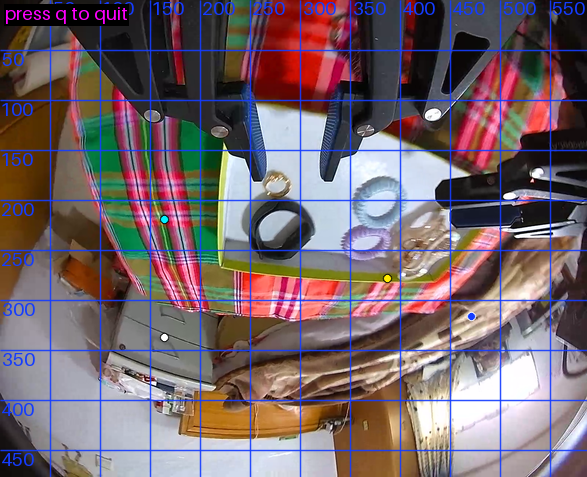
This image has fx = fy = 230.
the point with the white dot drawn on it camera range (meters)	0.63
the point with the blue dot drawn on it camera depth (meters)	0.62
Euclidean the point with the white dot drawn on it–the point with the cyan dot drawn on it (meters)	0.66
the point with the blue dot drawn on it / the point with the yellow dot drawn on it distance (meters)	0.73
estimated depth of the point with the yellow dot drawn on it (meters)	0.25
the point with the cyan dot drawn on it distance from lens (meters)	0.20
